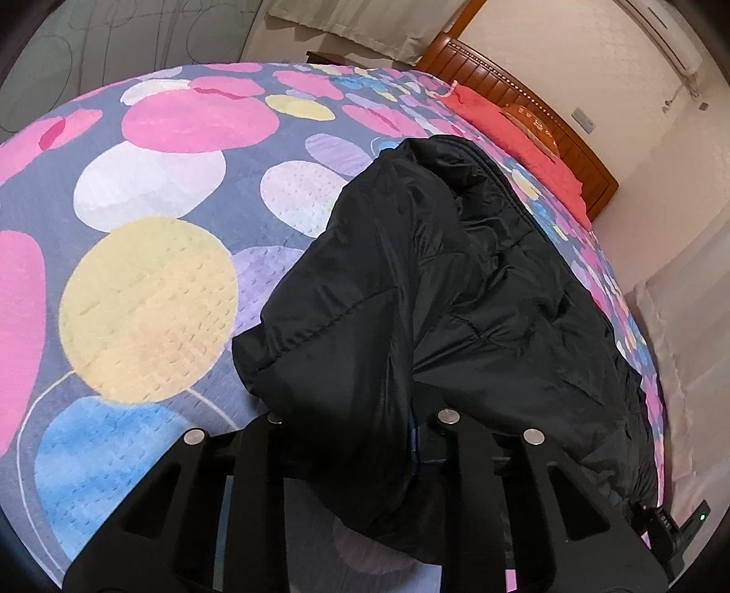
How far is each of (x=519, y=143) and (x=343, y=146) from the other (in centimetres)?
112.1

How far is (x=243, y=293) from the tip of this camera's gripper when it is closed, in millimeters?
75

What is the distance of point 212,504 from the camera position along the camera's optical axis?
0.051 m

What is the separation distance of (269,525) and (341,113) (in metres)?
0.449

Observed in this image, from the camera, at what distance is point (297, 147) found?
0.245 metres

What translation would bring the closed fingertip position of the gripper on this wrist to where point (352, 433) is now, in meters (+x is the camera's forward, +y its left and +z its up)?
(-0.050, 0.004, -0.009)

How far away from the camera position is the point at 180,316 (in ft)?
0.383

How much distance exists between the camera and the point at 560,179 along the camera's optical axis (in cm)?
101.9

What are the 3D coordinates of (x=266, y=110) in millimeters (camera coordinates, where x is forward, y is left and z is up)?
(267, 119, 219)

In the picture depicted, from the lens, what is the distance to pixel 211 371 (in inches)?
4.43

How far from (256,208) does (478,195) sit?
6.82 inches

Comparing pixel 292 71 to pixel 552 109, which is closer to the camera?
pixel 292 71

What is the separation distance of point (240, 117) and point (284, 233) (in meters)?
0.177

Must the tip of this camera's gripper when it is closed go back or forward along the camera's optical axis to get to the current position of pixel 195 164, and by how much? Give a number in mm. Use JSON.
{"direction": "forward", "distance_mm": 40}

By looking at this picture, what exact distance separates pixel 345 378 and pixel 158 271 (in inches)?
4.61

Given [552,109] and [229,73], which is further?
[552,109]

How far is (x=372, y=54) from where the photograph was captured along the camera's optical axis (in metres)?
1.290

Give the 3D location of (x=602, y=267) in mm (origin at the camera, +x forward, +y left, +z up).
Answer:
(787, -894, 105)

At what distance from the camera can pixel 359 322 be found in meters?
0.101

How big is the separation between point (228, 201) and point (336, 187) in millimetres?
99

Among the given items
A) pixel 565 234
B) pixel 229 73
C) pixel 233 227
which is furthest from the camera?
pixel 565 234

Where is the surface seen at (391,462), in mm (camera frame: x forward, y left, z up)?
(80, -8, -55)

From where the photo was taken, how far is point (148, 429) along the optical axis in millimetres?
83

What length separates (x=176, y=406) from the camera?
96 mm

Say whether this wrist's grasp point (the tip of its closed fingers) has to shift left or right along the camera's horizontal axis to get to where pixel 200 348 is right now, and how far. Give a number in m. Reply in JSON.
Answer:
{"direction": "left", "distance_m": 0.078}

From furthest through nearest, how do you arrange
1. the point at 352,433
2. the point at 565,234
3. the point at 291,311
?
the point at 565,234, the point at 291,311, the point at 352,433

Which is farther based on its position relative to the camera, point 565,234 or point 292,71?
point 565,234
